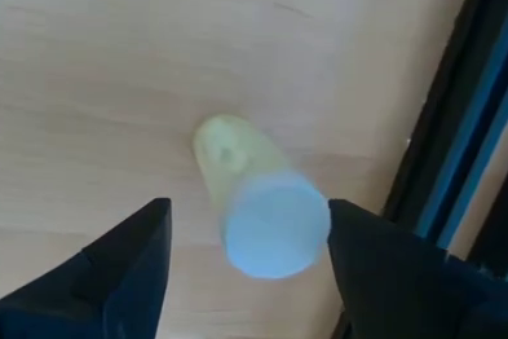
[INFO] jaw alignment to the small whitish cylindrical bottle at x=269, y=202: 0.1 inches to the right, 0.4 inches up
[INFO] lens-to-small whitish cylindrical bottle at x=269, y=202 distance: 3.7 inches
